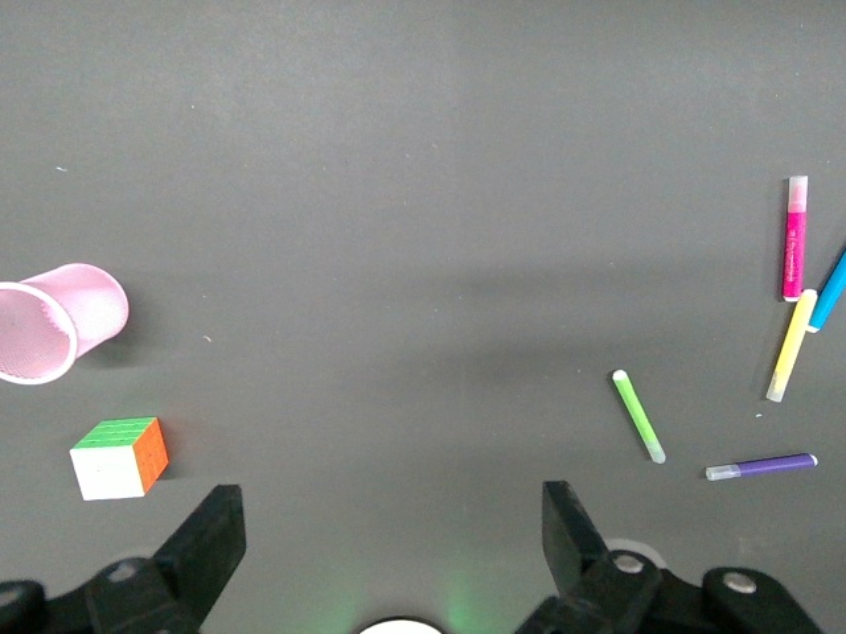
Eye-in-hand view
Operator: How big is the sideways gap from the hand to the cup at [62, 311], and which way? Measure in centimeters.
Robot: 29.0cm left
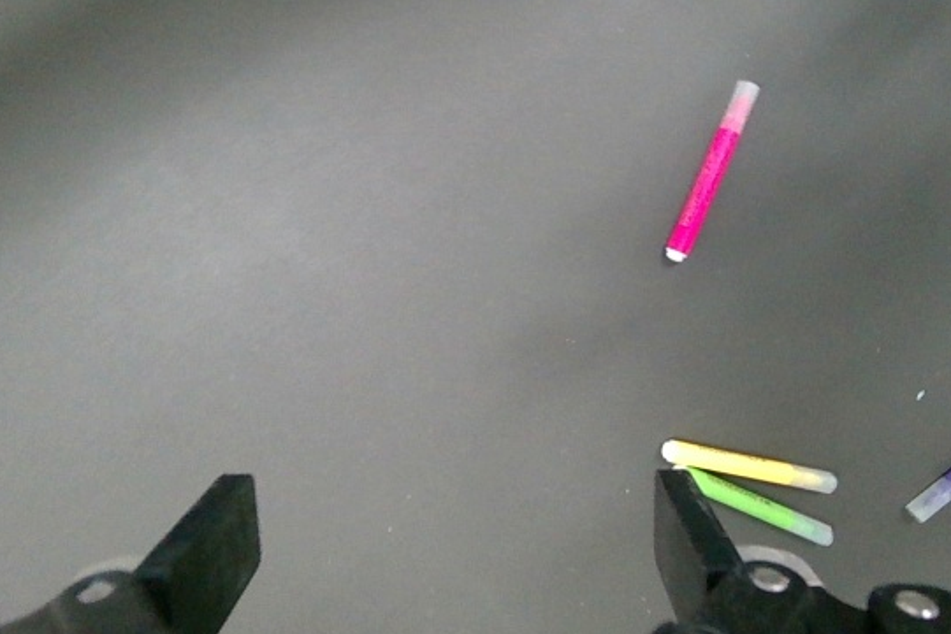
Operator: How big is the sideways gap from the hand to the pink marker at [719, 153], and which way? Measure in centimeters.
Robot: 16.4cm right
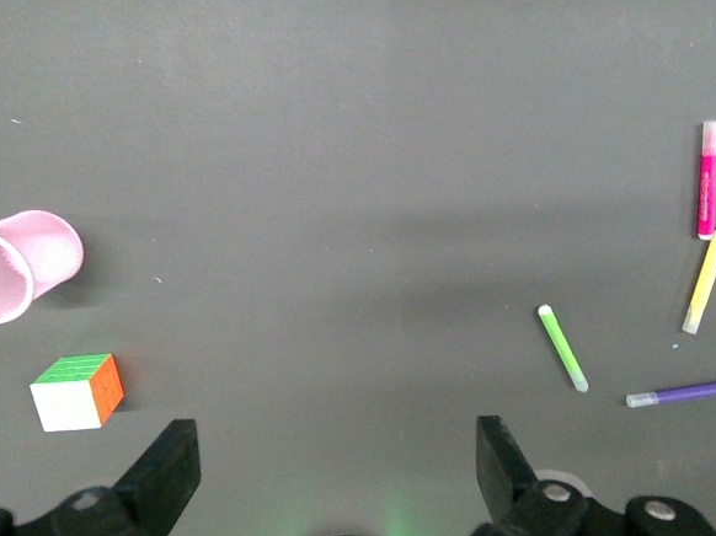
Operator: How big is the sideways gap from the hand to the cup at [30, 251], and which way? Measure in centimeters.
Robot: 30.0cm left
